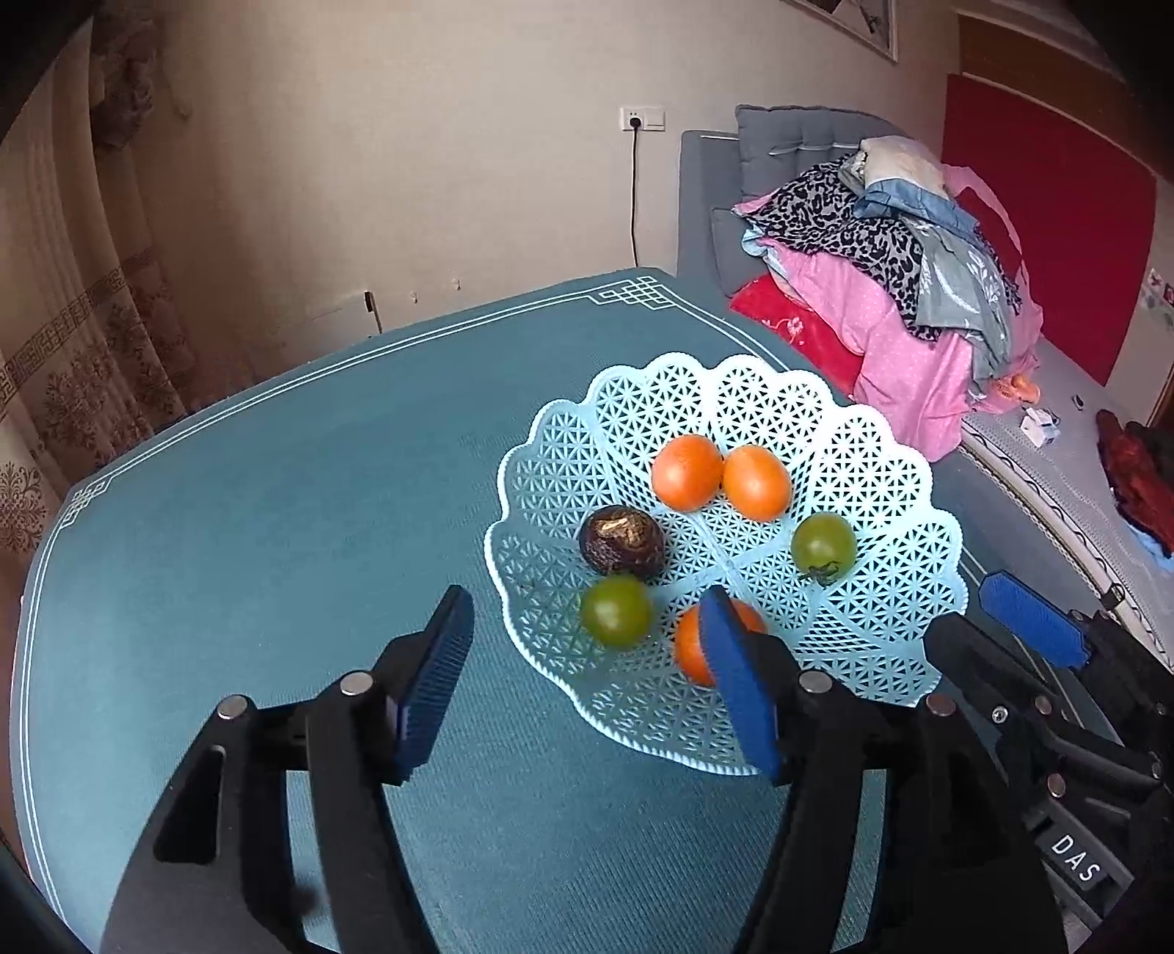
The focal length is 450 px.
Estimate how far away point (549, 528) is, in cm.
20.9
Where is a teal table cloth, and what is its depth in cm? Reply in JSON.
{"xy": [254, 551], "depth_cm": 22.7}
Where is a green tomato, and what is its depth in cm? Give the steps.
Location: (617, 610)
Edge pixels: (592, 635), (644, 584)
Size in the image = √((644 - 592)² + (635 - 584)²) = 73 px
Real size ≈ 3.0 cm
Distance = focal length × real size / size in the image = 450 × 3.0 / 73 = 18.5 cm
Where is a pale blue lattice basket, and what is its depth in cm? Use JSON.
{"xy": [588, 455], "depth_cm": 23.9}
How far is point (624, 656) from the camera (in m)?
0.18
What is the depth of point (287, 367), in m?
1.15
